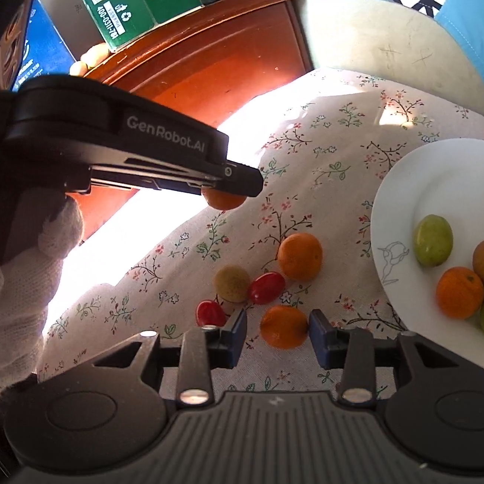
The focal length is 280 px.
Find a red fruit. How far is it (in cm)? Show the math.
Location: (267, 286)
Edge pixels: (250, 299), (283, 277)
Apparent size = √((283 − 250)² + (299 − 277)²) = 40 px
Real size ≈ 2.8 cm
Depth = focal length × real size ÷ apparent size = 280 × 2.8 ÷ 40 = 19.6 cm
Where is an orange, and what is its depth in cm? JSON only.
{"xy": [460, 288], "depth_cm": 12.9}
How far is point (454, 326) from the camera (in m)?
0.14
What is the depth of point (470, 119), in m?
0.22
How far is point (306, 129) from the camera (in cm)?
29.0
